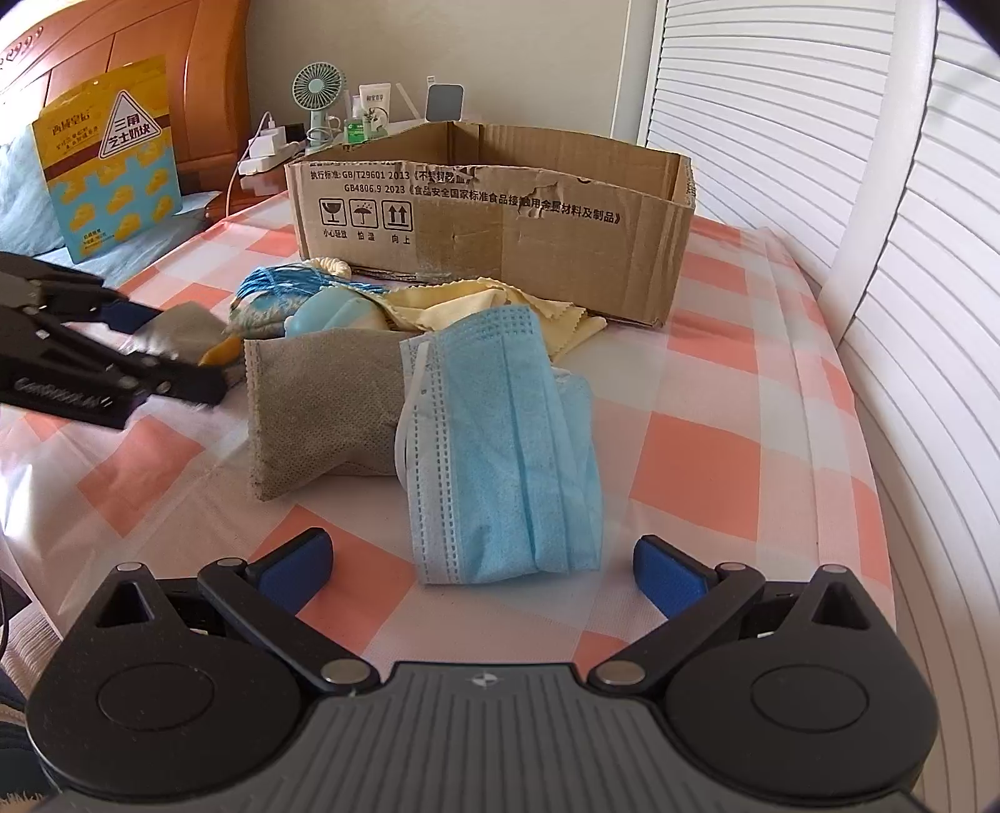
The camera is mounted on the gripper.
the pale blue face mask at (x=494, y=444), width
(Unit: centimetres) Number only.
6.2
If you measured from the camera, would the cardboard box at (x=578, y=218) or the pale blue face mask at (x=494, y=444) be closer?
pale blue face mask
